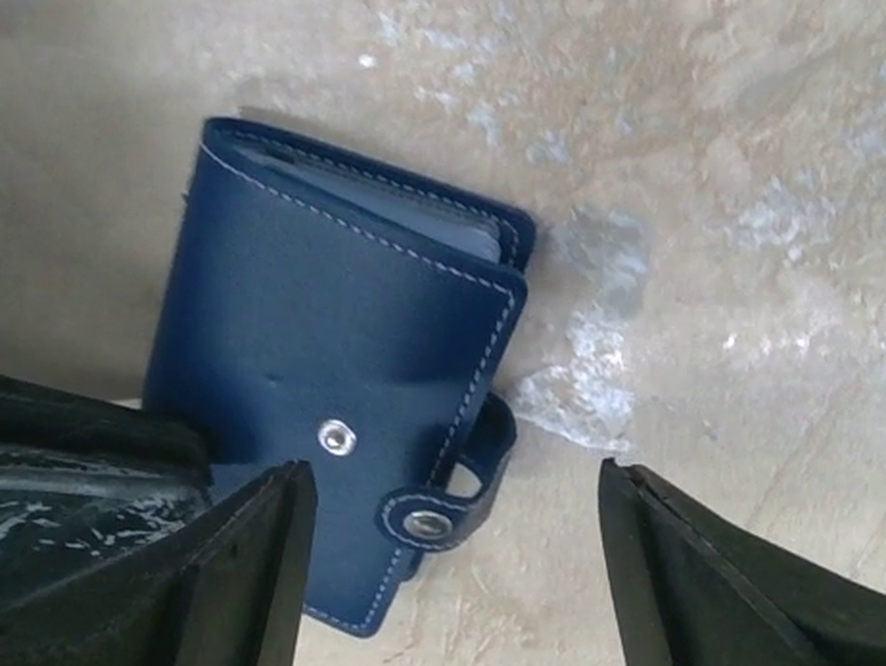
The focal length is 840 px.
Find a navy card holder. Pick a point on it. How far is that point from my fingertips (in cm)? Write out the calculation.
Where the fingertips would meet: pixel (459, 455), depth ~ 14.8 cm
Navy card holder: pixel (344, 286), depth ~ 16.8 cm
Forward = object depth - fingertip depth = 16.8 - 14.8 = 2.0 cm
Right of the fingertips ~ -2.3 cm
Down from the fingertips ~ -3.0 cm
Distance = sqrt(forward**2 + right**2 + down**2) = sqrt(2.0**2 + (-2.3)**2 + (-3.0)**2) = 4.3 cm
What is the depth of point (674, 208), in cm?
17.7
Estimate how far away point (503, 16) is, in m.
0.168
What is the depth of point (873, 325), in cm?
18.1
